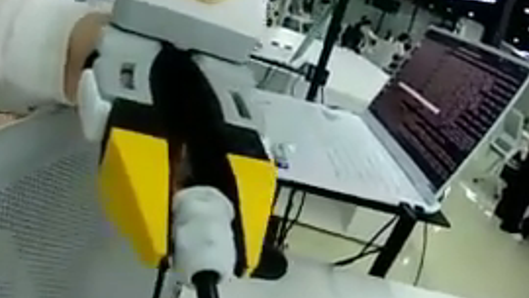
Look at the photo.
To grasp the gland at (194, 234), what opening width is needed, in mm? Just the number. 19
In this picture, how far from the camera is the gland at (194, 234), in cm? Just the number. 12.7
